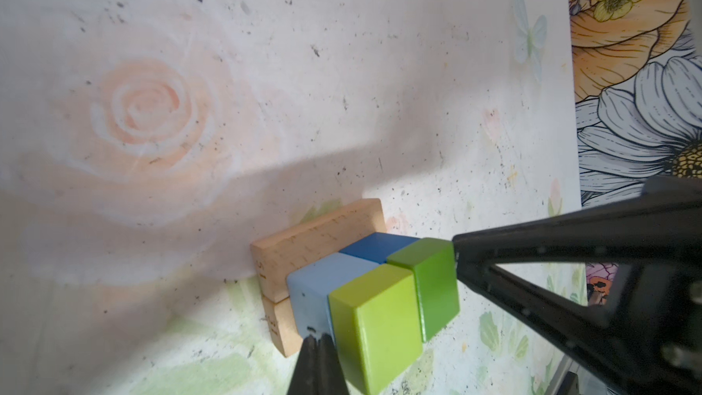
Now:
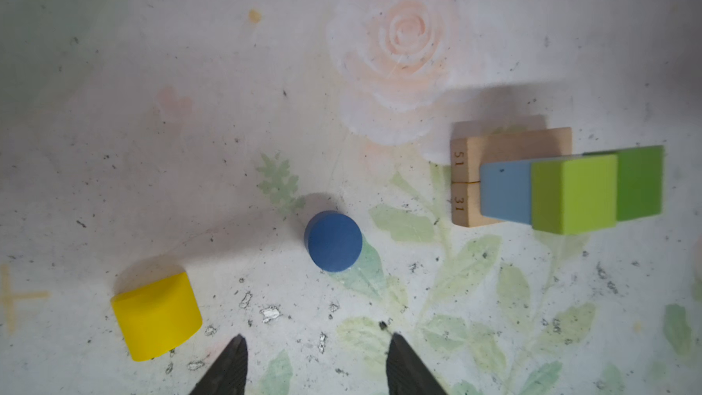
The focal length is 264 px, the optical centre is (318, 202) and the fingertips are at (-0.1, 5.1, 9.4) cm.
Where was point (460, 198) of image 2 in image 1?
[272, 319]
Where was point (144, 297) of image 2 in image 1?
out of view
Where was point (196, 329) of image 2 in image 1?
out of view
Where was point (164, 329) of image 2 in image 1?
out of view
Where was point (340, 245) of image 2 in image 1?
out of view
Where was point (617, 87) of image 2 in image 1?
[415, 141]
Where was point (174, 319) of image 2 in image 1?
out of view
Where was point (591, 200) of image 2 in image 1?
[392, 342]
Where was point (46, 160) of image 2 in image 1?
out of view
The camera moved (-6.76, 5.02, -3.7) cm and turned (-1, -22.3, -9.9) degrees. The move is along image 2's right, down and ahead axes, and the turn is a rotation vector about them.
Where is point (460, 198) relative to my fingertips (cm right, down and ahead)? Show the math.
Same point in image 1: (272, 319)
Lens distortion: small
Corrected for the turn = (272, 319) rotated by (1, 22.3, 9.9) degrees = (356, 312)
Shift in y = 312 - 198 = 114 px
Pixels from centre = 312 - 202 = 110 px
Depth = (focal length * move down - pixels from centre * move ahead) / shift = (264 * 5.02 - 110 * (-3.7)) / 114 = (1325.28 - (-407)) / 114 = 1732.28 / 114 = 15.2 cm
Right of the camera = (x - centre x) * depth / focal length = (460 - 318) * 15.2 / 264 = 8.2 cm
Down from the camera = (y - centre y) * depth / focal length = (198 - 202) * 15.2 / 264 = -0.2 cm
Offset = (right, down, depth) - fingertips = (8.2, -0.2, 15.2) - (-0.1, 5.1, 9.4) = (8.3, -5.3, 5.8) cm
Between the fingers? no
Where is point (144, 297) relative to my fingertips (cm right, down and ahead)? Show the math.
Same point in image 1: out of view, so can't triangulate
Depth by eye ≈ 12.4 cm
Right of the camera ≈ -8.2 cm
Down from the camera ≈ 4.2 cm
Offset = (right, down, depth) - fingertips = (-8.2, 4.2, 12.4) - (-0.1, 5.1, 9.4) = (-8.1, -0.9, 3.0) cm
Between the fingers? no
